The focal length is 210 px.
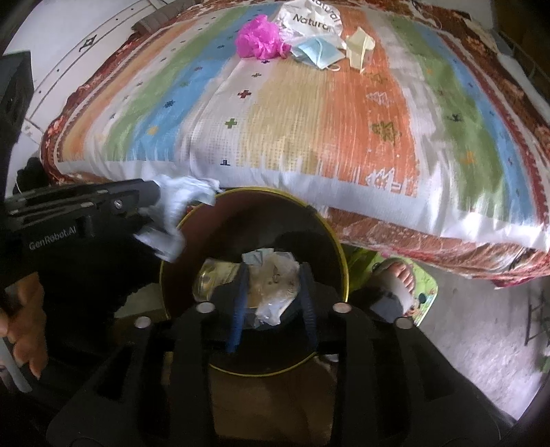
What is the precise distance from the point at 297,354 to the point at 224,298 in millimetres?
194

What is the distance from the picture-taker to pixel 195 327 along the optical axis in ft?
0.21

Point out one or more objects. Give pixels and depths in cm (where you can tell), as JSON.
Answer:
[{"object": "clear wrapper", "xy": [275, 285]}, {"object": "gold-rimmed bin", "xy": [339, 250], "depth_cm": 23.5}]

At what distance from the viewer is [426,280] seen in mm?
420

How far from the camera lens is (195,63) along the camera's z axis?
0.36 meters

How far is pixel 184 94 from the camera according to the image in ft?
1.00

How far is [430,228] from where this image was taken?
215mm

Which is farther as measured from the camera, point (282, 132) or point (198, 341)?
point (282, 132)

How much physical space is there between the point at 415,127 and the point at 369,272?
354mm

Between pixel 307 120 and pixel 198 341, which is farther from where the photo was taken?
pixel 307 120

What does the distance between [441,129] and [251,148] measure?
280mm

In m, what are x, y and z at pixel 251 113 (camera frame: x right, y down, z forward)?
(-0.027, -0.135, 0.251)

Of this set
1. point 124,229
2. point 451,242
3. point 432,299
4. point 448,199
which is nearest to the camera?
point 124,229

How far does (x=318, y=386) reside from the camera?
0.811ft

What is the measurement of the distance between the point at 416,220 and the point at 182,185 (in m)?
0.26

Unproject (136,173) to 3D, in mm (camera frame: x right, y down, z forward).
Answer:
(-234, -76, 305)

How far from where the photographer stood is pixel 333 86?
0.26m

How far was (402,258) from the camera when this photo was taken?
436mm
